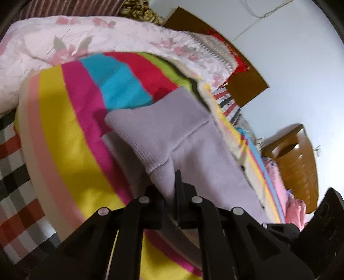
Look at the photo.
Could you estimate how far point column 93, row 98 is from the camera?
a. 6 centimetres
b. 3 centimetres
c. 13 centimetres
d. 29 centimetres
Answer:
c
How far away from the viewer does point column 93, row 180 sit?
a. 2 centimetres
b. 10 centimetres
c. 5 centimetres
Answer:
b
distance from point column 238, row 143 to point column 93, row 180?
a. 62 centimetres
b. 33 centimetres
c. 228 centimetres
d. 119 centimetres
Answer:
b
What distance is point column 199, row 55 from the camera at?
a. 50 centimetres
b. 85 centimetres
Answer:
b
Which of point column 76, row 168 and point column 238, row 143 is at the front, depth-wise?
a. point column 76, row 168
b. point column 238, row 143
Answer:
a
